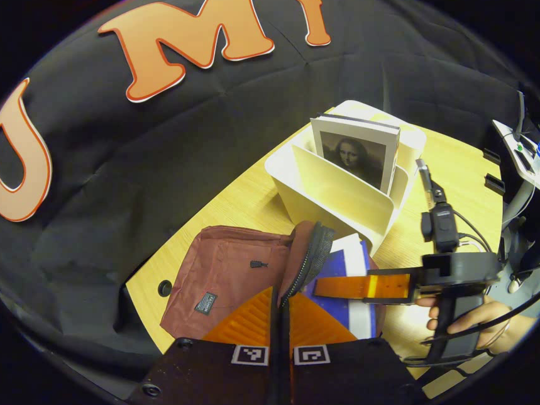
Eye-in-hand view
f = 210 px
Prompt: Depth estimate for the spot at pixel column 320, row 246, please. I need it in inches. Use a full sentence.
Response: The camera sees the spot at pixel column 320, row 246 at a depth of 6.1 in.

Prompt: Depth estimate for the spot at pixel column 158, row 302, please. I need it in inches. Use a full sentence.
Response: The camera sees the spot at pixel column 158, row 302 at a depth of 16.8 in.

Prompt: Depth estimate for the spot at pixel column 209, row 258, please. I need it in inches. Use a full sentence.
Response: The camera sees the spot at pixel column 209, row 258 at a depth of 15.0 in.

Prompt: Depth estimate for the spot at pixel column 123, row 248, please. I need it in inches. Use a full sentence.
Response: The camera sees the spot at pixel column 123, row 248 at a depth of 17.1 in.

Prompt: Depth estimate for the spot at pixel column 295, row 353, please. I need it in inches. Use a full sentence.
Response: The camera sees the spot at pixel column 295, row 353 at a depth of 2.3 in.

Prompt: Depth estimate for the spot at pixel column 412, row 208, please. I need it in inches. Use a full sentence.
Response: The camera sees the spot at pixel column 412, row 208 at a depth of 16.0 in.

